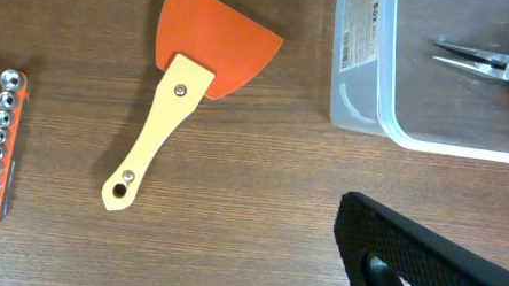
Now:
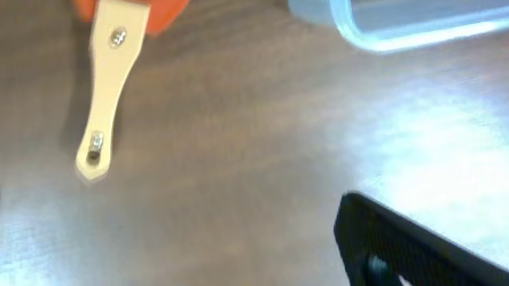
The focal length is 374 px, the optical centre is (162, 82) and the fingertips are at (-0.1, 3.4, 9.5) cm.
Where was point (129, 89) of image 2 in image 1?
[172, 140]
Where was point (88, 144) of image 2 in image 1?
[119, 176]
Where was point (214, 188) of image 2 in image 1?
[219, 263]
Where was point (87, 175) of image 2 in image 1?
[108, 205]
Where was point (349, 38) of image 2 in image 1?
[390, 135]
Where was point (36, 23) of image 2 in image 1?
[115, 59]
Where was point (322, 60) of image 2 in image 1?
[349, 170]
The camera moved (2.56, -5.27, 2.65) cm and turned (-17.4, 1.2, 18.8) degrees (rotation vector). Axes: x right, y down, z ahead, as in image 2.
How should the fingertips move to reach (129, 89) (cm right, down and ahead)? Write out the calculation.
Same point in image 1: (172, 140)
Lens distortion: small
Corrected for the turn = (172, 140) rotated by (17.4, -1.2, -18.8) degrees = (164, 23)
Disparity in y = 23 - 89 = -66 px
Pixels from centre = 23 - 82 = -59 px
Depth = (focal length · move down - pixels from centre · move ahead) / disparity = (374 · (-5.27) - (-59) · 2.65) / (-66) = (-1970.98 - (-156.35)) / (-66) = -1814.63 / (-66) = 27.5 cm
Right of the camera = (x - centre x) · depth / focal length = (129 - 162) · 27.5 / 374 = -2.4 cm
Down from the camera = (y - centre y) · depth / focal length = (89 - 82) · 27.5 / 374 = 0.5 cm
From the fingertips = (right, down, depth) - fingertips = (-2.4, 0.5, 27.5) - (-0.1, 3.4, 9.5) = (-2.3, -2.9, 18.0) cm
Between the fingers? no
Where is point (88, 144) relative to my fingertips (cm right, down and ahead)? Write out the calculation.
Same point in image 1: (119, 176)
Lens distortion: small
Corrected for the turn = (119, 176) rotated by (17.4, -1.2, -18.8) degrees = (126, 72)
Disparity in y = 72 - 144 = -72 px
Pixels from centre = 72 - 82 = -10 px
Depth = (focal length · move down - pixels from centre · move ahead) / disparity = (374 · (-5.27) - (-10) · 2.65) / (-72) = (-1970.98 - (-26.5)) / (-72) = -1944.48 / (-72) = 27.0 cm
Right of the camera = (x - centre x) · depth / focal length = (88 - 162) · 27.0 / 374 = -5.3 cm
Down from the camera = (y - centre y) · depth / focal length = (144 - 82) · 27.0 / 374 = 4.5 cm
From the fingertips = (right, down, depth) - fingertips = (-5.3, 4.5, 27.0) - (-0.1, 3.4, 9.5) = (-5.2, 1.1, 17.5) cm
Between the fingers? no
